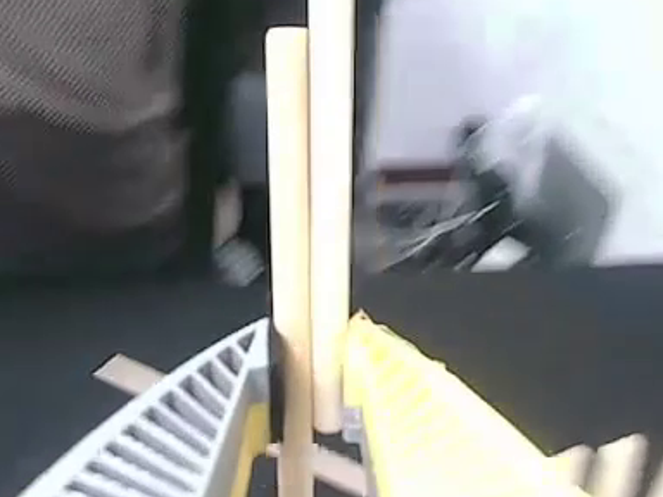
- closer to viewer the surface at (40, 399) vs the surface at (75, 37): The surface at (40, 399)
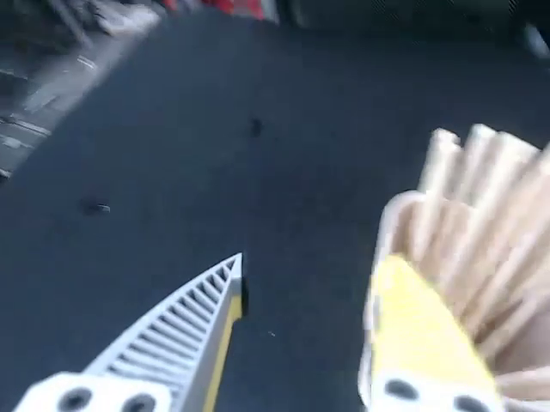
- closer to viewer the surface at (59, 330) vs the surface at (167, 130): The surface at (59, 330)
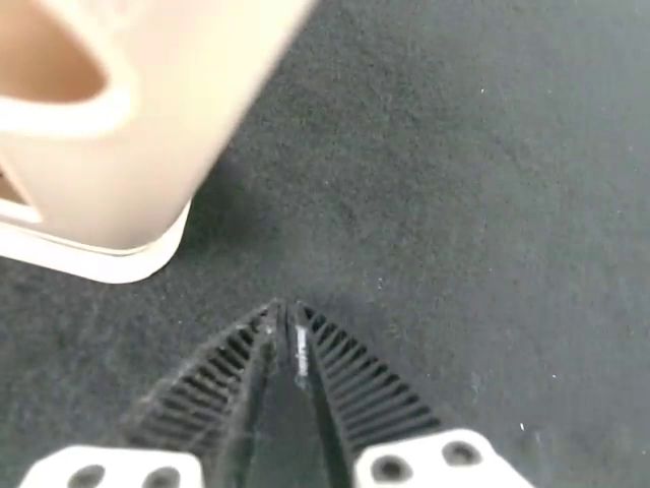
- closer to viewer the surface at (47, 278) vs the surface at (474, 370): The surface at (47, 278)
